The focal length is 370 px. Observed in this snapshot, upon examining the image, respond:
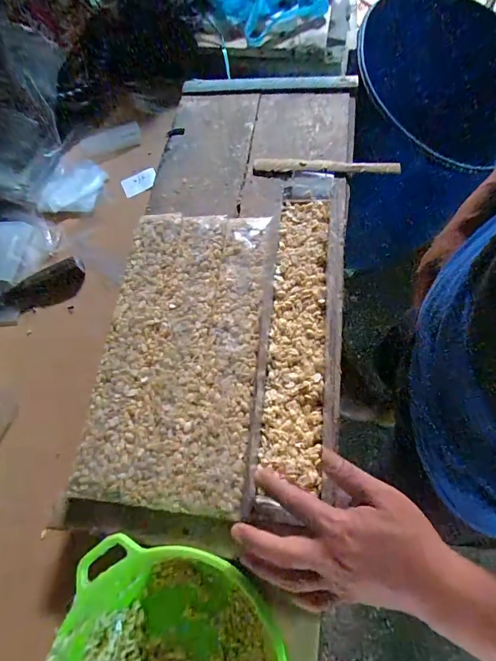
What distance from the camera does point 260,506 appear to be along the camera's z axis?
361 millimetres

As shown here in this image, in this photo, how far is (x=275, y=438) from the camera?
1.253 feet

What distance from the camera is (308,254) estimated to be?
18.49 inches

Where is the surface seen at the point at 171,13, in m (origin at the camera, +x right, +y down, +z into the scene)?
(-0.154, -0.640, 0.745)

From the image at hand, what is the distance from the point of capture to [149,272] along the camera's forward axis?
1.597ft

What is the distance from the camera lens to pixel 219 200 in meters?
0.577

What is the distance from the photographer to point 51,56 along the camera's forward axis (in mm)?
641

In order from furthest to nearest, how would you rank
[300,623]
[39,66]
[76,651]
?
1. [39,66]
2. [300,623]
3. [76,651]

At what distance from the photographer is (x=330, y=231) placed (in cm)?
47.9

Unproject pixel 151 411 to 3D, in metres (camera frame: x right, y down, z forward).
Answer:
(-0.109, 0.091, 0.416)

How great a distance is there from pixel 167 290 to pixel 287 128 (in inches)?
14.20

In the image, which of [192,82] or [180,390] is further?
[192,82]

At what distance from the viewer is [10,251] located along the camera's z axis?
604 millimetres

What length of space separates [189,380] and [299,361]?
5.04 inches

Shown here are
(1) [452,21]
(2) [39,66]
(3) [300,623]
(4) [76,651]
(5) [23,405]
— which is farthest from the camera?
(1) [452,21]

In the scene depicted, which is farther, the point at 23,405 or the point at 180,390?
the point at 23,405

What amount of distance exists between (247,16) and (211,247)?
1.866 feet

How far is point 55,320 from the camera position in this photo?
575 millimetres

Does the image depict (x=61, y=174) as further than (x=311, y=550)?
Yes

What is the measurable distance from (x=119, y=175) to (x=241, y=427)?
1.767ft

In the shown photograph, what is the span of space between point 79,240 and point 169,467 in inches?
16.62

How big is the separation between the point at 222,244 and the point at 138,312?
0.141 m

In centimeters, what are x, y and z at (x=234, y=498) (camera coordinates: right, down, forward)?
(-1.3, 17.0, 37.2)
